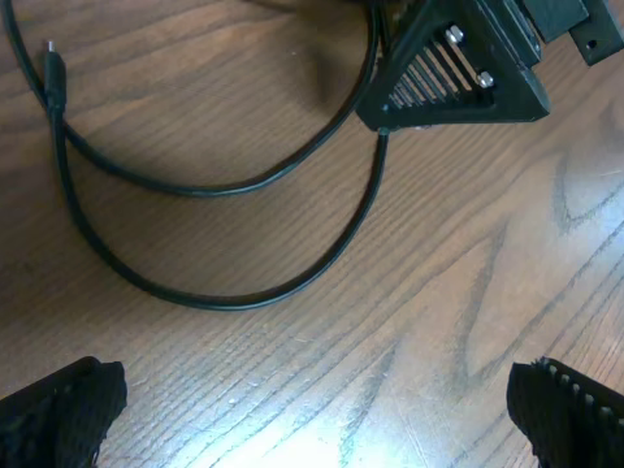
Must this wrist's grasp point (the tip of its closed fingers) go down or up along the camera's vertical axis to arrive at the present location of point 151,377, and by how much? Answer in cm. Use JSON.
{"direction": "down", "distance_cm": 3.0}

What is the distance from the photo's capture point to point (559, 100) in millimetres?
317

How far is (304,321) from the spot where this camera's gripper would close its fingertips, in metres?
0.122

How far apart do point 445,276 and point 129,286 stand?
17.3cm

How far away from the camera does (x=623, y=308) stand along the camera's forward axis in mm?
297

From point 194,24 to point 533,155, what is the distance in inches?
9.39

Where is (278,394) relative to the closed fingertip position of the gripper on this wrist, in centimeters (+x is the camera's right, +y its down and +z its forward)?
(-1.7, 4.4, 11.0)

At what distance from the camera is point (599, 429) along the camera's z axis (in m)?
0.070

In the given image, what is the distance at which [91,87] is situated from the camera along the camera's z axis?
0.669ft

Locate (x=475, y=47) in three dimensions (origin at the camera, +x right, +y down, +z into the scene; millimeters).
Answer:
(58, -66, 148)

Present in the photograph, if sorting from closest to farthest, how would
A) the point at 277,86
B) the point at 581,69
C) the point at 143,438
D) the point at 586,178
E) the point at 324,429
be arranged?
1. the point at 143,438
2. the point at 324,429
3. the point at 277,86
4. the point at 586,178
5. the point at 581,69

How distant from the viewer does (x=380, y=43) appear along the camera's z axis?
0.269 metres

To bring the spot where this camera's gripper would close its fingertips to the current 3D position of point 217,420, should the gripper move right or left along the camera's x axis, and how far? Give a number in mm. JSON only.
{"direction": "left", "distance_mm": 44}

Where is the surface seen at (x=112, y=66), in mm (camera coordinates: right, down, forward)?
(-99, -83, 209)

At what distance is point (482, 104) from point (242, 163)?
11.9cm

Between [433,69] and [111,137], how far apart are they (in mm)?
150

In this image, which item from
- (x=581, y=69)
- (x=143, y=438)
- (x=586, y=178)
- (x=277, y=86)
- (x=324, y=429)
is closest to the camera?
(x=143, y=438)

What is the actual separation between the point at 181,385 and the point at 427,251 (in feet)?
0.498

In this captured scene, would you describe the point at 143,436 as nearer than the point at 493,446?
Yes

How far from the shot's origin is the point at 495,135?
28.7cm

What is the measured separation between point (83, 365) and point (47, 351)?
11.2 centimetres

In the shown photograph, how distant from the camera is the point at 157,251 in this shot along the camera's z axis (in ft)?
0.655

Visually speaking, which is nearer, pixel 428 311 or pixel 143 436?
pixel 143 436

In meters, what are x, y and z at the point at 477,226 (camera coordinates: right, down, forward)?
(0.106, -0.005, 0.267)

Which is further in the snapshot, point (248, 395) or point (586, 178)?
point (586, 178)

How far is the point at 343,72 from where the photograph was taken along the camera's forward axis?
0.836 feet

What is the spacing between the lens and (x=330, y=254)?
22.8 centimetres
